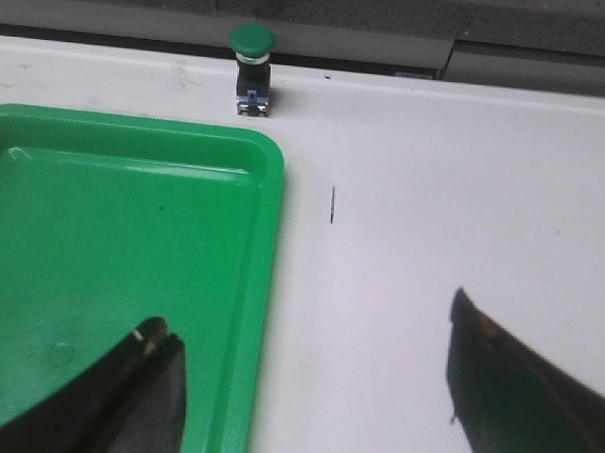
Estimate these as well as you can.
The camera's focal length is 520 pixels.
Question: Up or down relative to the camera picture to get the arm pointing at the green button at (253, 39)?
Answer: Up

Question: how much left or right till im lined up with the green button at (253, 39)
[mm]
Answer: Left: 47 mm

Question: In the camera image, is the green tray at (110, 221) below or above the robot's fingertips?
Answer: Above

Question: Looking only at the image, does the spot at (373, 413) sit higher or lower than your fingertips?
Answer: Lower

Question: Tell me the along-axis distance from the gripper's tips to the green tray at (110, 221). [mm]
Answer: 279 mm

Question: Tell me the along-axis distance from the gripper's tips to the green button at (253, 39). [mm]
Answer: 359 mm

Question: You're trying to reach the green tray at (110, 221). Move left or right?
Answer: Left

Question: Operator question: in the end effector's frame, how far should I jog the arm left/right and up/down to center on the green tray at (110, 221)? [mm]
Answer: Left: 156 mm, down: 81 mm

